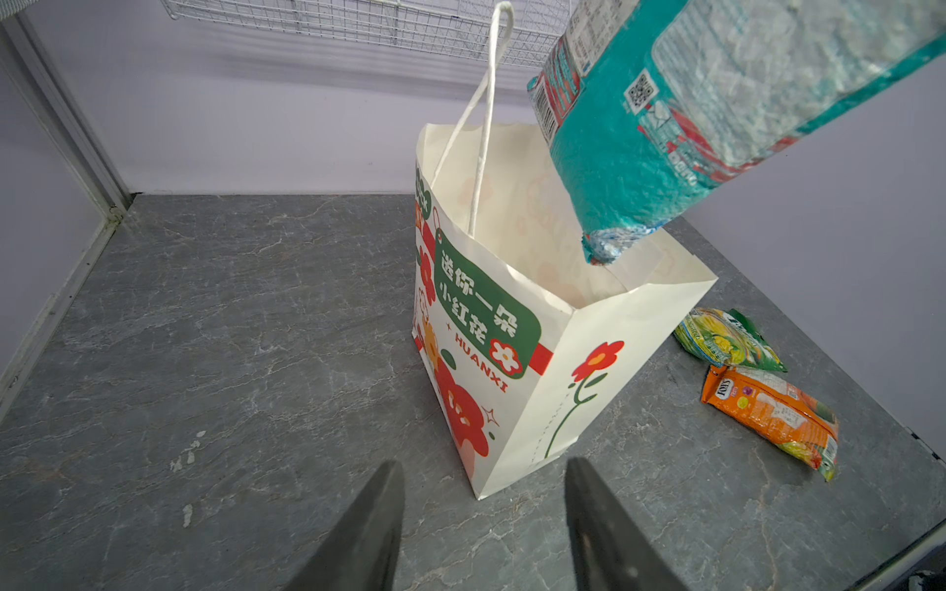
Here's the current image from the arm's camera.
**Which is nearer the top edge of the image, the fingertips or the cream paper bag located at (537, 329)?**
the cream paper bag located at (537, 329)

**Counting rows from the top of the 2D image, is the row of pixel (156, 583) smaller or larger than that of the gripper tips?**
larger

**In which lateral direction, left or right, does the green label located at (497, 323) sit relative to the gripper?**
right

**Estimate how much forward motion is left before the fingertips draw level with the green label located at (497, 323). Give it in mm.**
109 millimetres

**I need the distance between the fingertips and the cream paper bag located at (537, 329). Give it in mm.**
94 millimetres

